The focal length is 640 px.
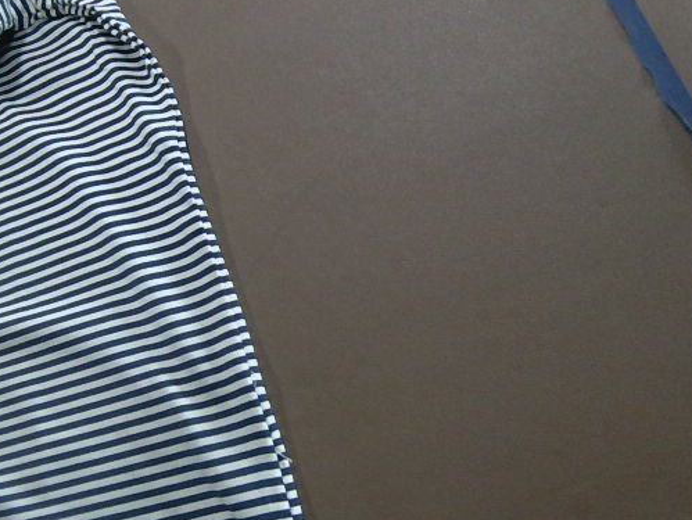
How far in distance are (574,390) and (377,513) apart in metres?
0.091

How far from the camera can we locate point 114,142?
31.7 centimetres

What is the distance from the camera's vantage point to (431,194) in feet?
0.916

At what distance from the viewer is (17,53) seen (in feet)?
1.128

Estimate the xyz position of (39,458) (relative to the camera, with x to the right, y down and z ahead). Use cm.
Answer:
(-14.3, 9.2, 29.3)

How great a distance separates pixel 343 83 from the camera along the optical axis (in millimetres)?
300

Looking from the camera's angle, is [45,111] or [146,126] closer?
[146,126]

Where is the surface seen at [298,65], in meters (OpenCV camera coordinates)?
(-0.023, -0.094, 0.307)

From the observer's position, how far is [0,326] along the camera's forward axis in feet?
1.005

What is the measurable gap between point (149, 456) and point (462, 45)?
23.1 cm

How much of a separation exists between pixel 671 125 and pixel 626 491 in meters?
0.143

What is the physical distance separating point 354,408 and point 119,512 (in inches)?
4.54

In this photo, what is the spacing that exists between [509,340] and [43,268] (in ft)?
0.734

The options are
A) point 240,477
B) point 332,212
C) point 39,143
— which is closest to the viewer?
point 240,477

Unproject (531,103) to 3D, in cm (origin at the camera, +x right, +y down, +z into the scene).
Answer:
(7.9, -6.7, 27.7)

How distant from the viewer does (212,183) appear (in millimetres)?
305

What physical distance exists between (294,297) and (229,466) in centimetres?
7.7

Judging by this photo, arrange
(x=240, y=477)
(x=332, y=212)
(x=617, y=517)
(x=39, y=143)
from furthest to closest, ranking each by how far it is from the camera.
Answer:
(x=39, y=143)
(x=332, y=212)
(x=240, y=477)
(x=617, y=517)

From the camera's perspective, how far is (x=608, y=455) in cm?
24.3

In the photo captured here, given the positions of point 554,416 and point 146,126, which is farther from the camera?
point 146,126

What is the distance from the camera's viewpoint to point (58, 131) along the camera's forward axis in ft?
1.069

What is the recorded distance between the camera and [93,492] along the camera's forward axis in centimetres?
28.5

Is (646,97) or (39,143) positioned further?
(39,143)
